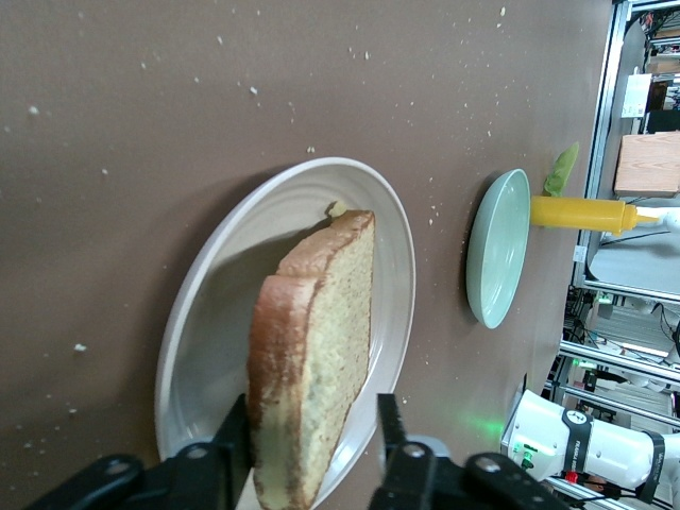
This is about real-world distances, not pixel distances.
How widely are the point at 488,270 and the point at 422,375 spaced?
0.18 metres

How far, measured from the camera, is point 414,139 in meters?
0.32

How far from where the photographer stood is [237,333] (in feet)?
0.64

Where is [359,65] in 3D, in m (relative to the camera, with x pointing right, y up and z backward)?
(0.010, 0.118, -0.249)

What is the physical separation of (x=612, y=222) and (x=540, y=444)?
1.643 ft

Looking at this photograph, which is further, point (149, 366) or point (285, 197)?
point (285, 197)

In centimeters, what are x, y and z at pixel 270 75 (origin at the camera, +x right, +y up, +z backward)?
(-3.5, 8.7, -19.4)

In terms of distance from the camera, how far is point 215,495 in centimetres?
9.2

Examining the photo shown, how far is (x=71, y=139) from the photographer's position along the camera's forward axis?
0.13m

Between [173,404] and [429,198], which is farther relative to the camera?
[429,198]

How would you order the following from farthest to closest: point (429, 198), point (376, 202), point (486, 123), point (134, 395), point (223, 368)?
point (486, 123) > point (429, 198) > point (376, 202) > point (223, 368) > point (134, 395)

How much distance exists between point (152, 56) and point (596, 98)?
139.2 centimetres

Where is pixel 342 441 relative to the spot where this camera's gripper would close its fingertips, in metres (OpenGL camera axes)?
(0.010, -0.061, -0.114)

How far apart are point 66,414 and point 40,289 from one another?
0.154ft

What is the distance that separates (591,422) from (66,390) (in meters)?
0.97

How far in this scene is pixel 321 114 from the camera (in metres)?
0.23

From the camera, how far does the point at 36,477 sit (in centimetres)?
14.0

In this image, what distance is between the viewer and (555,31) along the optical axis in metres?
0.64

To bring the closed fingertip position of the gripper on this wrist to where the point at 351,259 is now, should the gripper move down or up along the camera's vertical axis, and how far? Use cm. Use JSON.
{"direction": "up", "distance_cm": 6.2}

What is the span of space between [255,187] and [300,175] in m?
0.02

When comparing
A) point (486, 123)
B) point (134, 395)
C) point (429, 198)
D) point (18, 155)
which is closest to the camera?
point (18, 155)

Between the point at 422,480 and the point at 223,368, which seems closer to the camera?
the point at 422,480

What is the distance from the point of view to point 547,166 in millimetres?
771

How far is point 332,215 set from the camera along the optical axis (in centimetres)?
23.7

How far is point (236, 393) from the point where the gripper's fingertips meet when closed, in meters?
0.06

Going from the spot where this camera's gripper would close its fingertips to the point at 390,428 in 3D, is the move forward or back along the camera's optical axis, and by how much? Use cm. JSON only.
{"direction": "back", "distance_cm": 3.3}

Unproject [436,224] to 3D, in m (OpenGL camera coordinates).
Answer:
(0.086, 0.032, -0.382)
